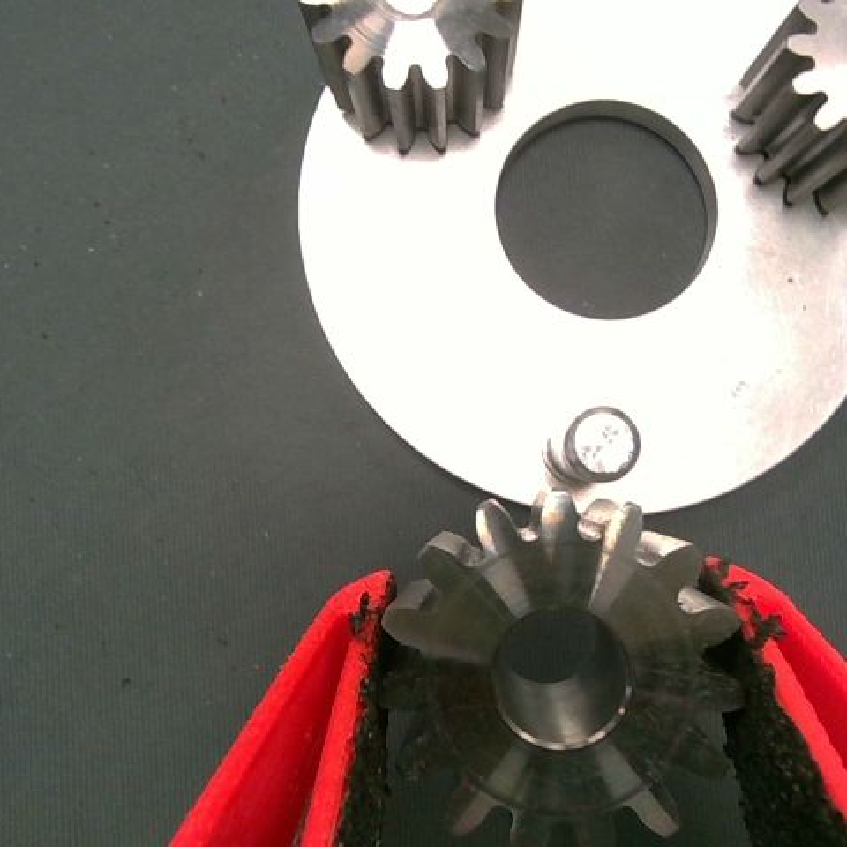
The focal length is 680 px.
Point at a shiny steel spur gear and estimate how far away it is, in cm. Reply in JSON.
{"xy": [562, 713], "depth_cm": 8.0}
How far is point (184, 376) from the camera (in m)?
0.155
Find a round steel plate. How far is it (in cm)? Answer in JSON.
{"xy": [472, 366], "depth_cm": 15.3}
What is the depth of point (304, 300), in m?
0.157
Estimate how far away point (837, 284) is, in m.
0.158
